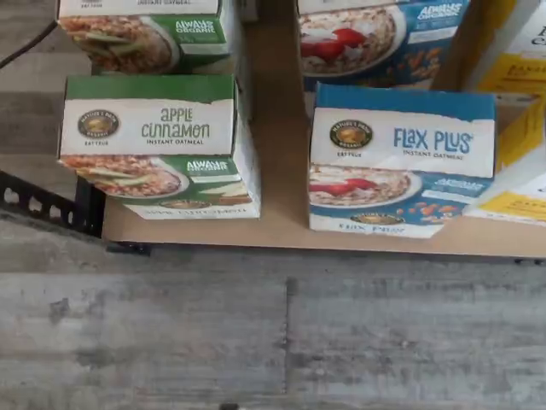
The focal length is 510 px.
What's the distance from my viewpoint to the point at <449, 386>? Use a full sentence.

The depth of the point at <449, 386> is 58.4 centimetres.

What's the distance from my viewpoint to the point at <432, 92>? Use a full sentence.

The depth of the point at <432, 92> is 35.6 centimetres.

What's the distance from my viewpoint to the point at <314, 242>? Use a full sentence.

The depth of the point at <314, 242> is 54.6 centimetres.

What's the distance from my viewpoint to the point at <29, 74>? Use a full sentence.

The depth of the point at <29, 74> is 68.8 centimetres.

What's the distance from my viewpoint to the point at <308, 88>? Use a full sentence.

The depth of the point at <308, 88> is 48.9 centimetres.

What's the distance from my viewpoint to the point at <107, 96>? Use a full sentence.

The depth of the point at <107, 96> is 37.2 centimetres.

